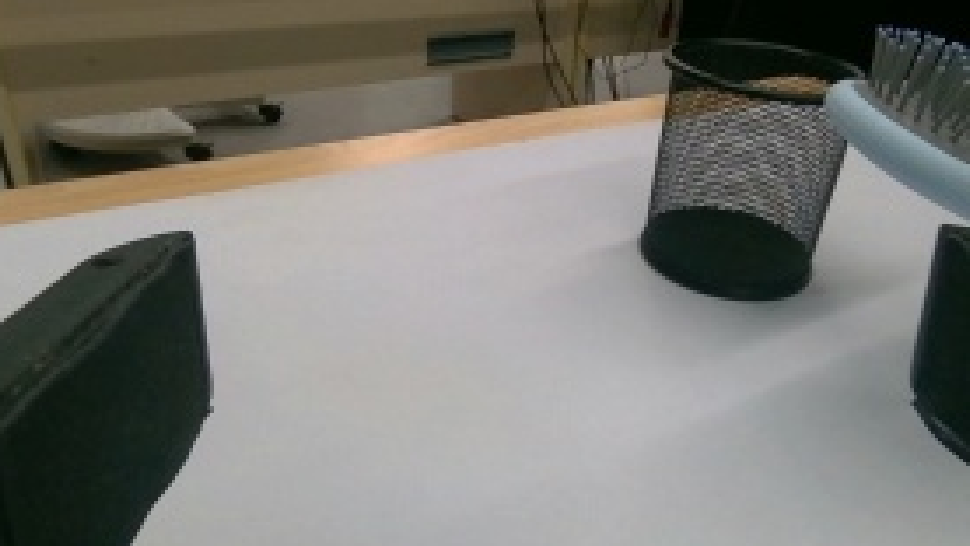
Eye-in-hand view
- Give your best guess for how wide the cup at (751, 152) is. Report lengths in inches. Tell me briefly.
- Maybe 2.9 inches.
- Guess the length of the cup at (751, 152). Report lengths in inches. Tell me briefly.
- Roughly 4.9 inches.
- Estimate depth: the cup at (751, 152). Report lengths in inches. Tell me briefly.
- Around 12.3 inches.
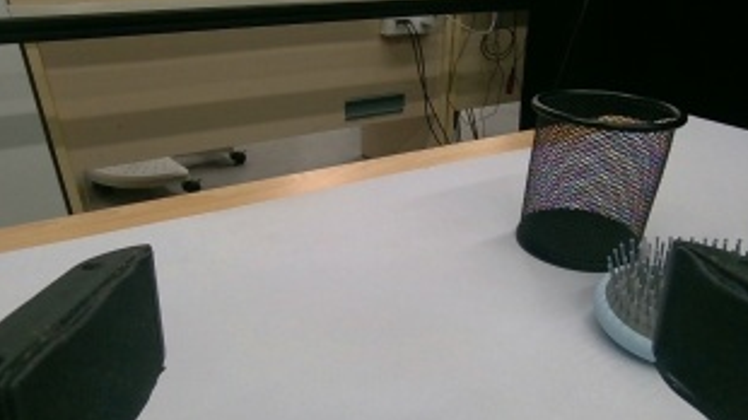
- Estimate depth: the cup at (602, 141). Report lengths in inches. Tell me briefly.
- Around 11.8 inches.
